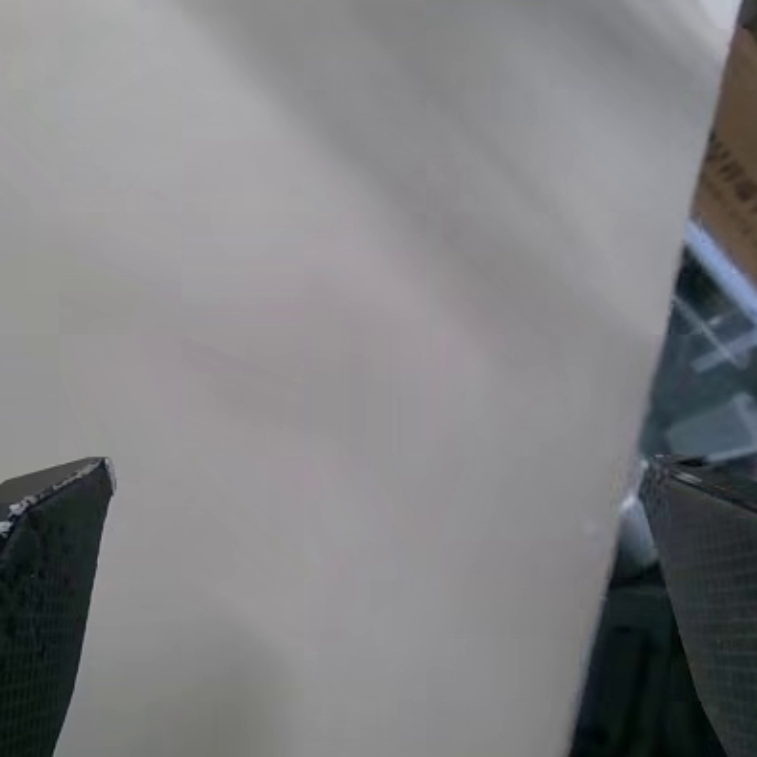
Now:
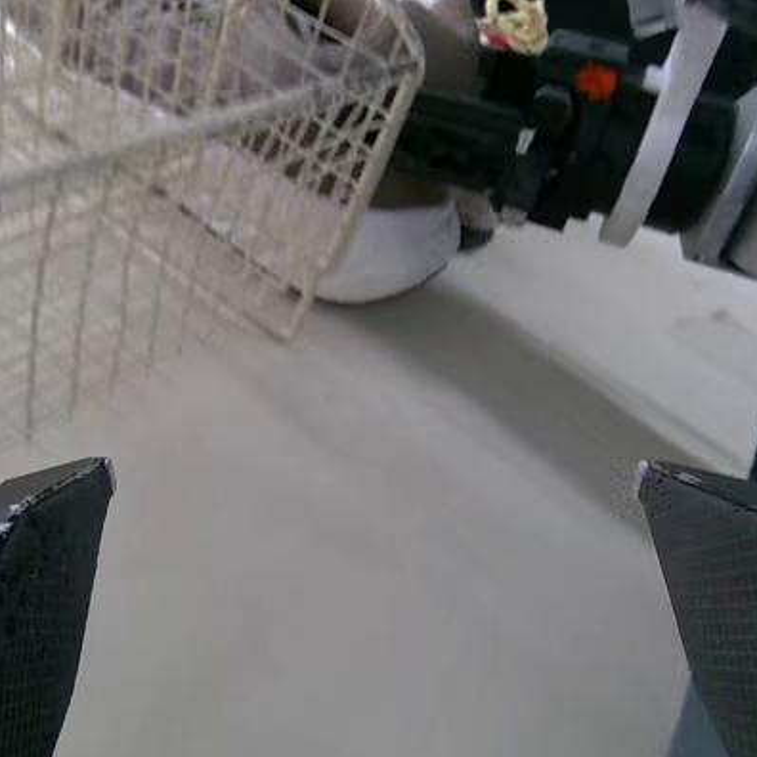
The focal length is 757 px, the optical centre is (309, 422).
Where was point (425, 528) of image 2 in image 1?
[468, 137]
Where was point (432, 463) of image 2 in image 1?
[467, 74]
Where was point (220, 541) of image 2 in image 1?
[279, 107]
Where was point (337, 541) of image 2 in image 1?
[392, 132]
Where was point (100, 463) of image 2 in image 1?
on the gripper
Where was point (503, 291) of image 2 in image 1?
out of view
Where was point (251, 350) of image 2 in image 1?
out of view
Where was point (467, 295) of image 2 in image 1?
out of view
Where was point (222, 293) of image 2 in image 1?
out of view
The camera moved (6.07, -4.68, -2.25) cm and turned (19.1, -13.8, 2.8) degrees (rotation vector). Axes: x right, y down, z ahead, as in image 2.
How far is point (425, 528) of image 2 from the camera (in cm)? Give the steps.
Match in image 1: (468, 137)
Lens distortion: small
With the camera's turn undone = (468, 137) rotated by (-19.1, 13.8, -2.8) degrees = (647, 380)
Shift in x = 647 − 425 = 222 px
Pixels from centre = 647 − 309 = 338 px
Depth = (focal length × move right − pixels from centre × move ahead) ÷ shift = (757 × 6.07 − 338 × (-2.25)) ÷ 222 = (4594.99 − (-760.5)) ÷ 222 = 5355.49 ÷ 222 = 24.1 cm
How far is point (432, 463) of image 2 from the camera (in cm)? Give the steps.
Match in image 1: (467, 74)
Lens distortion: small
With the camera's turn undone = (467, 74) rotated by (-19.1, 13.8, -2.8) degrees = (636, 323)
Shift in x = 636 − 432 = 204 px
Pixels from centre = 636 − 309 = 327 px
Depth = (focal length × move right − pixels from centre × move ahead) ÷ shift = (757 × 6.07 − 327 × (-2.25)) ÷ 204 = (4594.99 − (-735.75)) ÷ 204 = 5330.74 ÷ 204 = 26.1 cm
